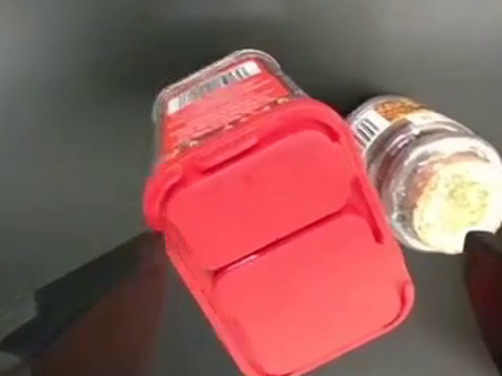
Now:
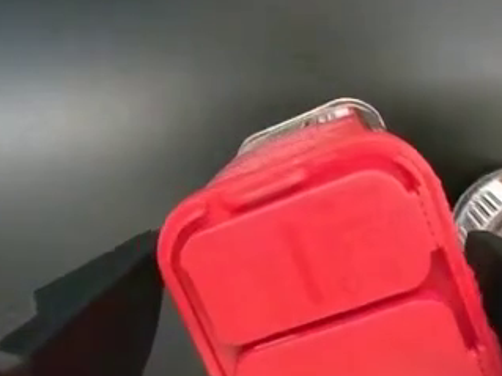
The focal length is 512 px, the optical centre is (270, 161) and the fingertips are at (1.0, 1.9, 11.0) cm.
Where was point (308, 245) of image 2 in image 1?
[264, 189]
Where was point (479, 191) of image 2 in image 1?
[358, 118]
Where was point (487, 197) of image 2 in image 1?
[366, 124]
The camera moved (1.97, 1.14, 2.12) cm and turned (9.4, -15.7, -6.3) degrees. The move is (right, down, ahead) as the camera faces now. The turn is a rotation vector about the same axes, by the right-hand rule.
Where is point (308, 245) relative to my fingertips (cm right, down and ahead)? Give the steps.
Same point in image 1: (264, 189)
Lens distortion: small
Corrected for the turn = (264, 189) rotated by (-9.4, 15.7, 6.3) degrees = (401, 285)
Parallax in x = 401 - 308 = 93 px
Pixels from centre = 401 - 270 = 131 px
Depth = (focal length · move right - pixels from centre · move ahead) / parallax = (512 · 1.97 - 131 · 2.12) / 93 = (1008.64 - 277.72) / 93 = 730.92 / 93 = 7.9 cm
Right of the camera = (x - centre x) · depth / focal length = (308 - 270) · 7.9 / 512 = 0.6 cm
Down from the camera = (y - centre y) · depth / focal length = (245 - 161) · 7.9 / 512 = 1.3 cm
Offset = (right, down, depth) - fingertips = (0.6, 1.3, 7.9) - (1.0, 1.9, 11.0) = (-0.4, -0.6, -3.1) cm
Is that point where the fingertips would close? maybe
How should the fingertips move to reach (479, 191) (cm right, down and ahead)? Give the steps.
Same point in image 1: (358, 118)
Lens distortion: small
Corrected for the turn = (358, 118) rotated by (-9.4, 15.7, 6.3) degrees = (514, 222)
Parallax in x = 514 - 479 = 35 px
Pixels from centre = 514 - 270 = 244 px
Depth = (focal length · move right - pixels from centre · move ahead) / parallax = (512 · 1.97 - 244 · 2.12) / 35 = (1008.64 - 517.28) / 35 = 491.36 / 35 = 14.0 cm
Right of the camera = (x - centre x) · depth / focal length = (479 - 270) · 14.0 / 512 = 5.7 cm
Down from the camera = (y - centre y) · depth / focal length = (191 - 161) · 14.0 / 512 = 0.8 cm
Offset = (right, down, depth) - fingertips = (5.7, 0.8, 14.0) - (1.0, 1.9, 11.0) = (4.7, -1.1, 3.0) cm
Is that point where the fingertips would close? no
